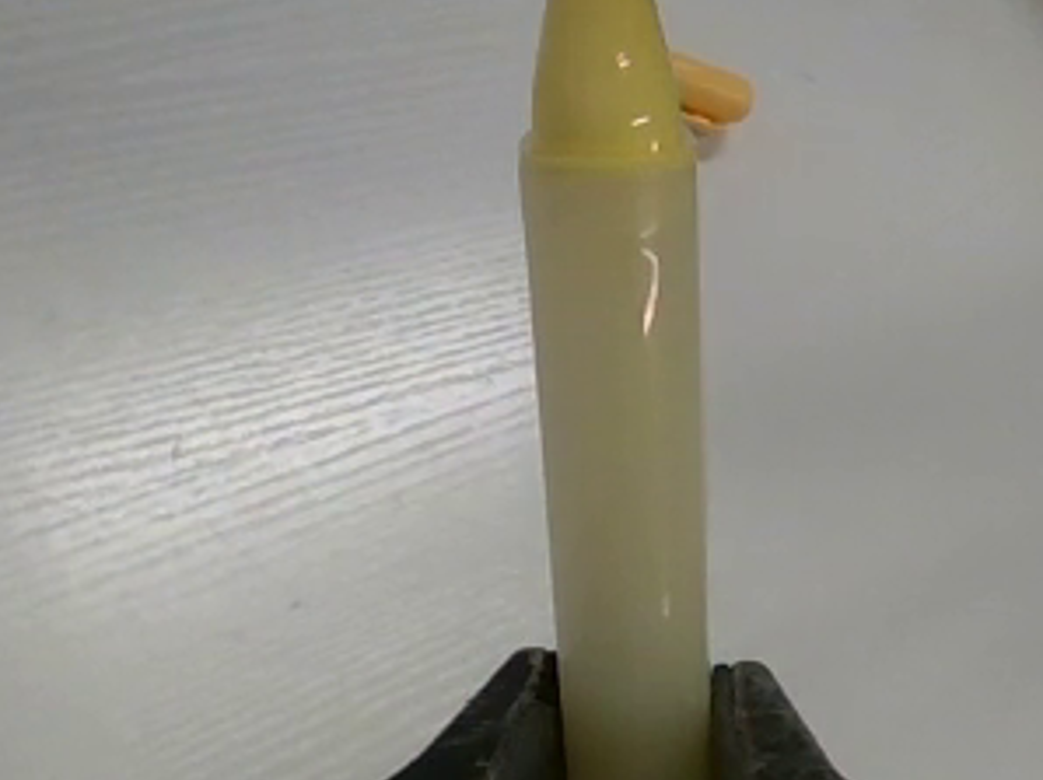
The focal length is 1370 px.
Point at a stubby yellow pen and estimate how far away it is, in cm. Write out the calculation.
Location: (603, 148)
Edges: (538, 378), (699, 373)
Size in pixels = sqrt((699 - 538)^2 + (378 - 373)^2) = 161 px
True size ≈ 1.3 cm
Depth = focal length * true size / size in pixels = 1370 * 1.3 / 161 = 11.1 cm
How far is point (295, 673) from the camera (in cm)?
32.5
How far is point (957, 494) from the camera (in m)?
0.434
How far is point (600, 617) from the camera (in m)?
0.118
